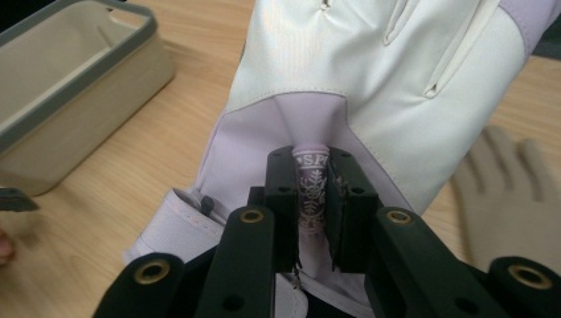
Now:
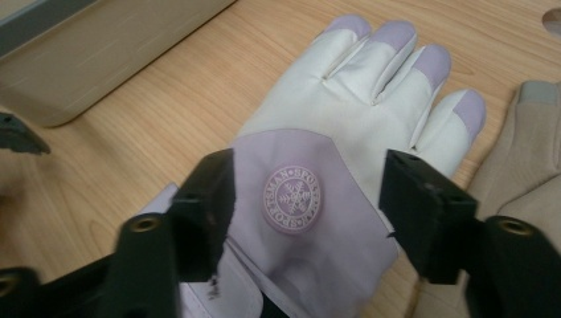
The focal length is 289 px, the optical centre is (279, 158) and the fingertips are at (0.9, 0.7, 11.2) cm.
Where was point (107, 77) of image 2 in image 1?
[77, 152]
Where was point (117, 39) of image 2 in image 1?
[81, 126]
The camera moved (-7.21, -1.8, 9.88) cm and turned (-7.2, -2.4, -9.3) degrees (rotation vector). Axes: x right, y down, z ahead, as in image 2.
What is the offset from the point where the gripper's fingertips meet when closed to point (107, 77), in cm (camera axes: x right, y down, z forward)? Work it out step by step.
Match in image 1: (77, 152)
Lens distortion: small, but the parallax is too slight for a reliable depth
Depth ≈ 24.5 cm
Right of the camera ≈ -14.8 cm
Down from the camera ≈ -6.9 cm
From the fingertips = (right, down, depth) − fingertips = (-14.8, -6.9, 24.5) − (0.9, 0.7, 11.2) = (-15.7, -7.6, 13.3) cm
Between the fingers? no
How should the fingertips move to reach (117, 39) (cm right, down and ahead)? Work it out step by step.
Match in image 1: (81, 126)
Lens distortion: small
Corrected for the turn = (81, 126) rotated by (7.2, 2.4, 9.3) degrees = (104, 59)
Shift in y = 59 − 39 = 20 px
Pixels from centre = 59 − 158 = -99 px
Depth = (focal length × move down − pixels from centre × move ahead) ÷ shift = (289 × (-1.8) − (-99) × 9.88) ÷ 20 = (-520.2 − (-978.12)) ÷ 20 = 457.92 ÷ 20 = 22.9 cm
Right of the camera ≈ -13.1 cm
Down from the camera ≈ -9.6 cm
From the fingertips = (right, down, depth) − fingertips = (-13.1, -9.6, 22.9) − (0.9, 0.7, 11.2) = (-14.0, -10.3, 11.7) cm
Between the fingers? no
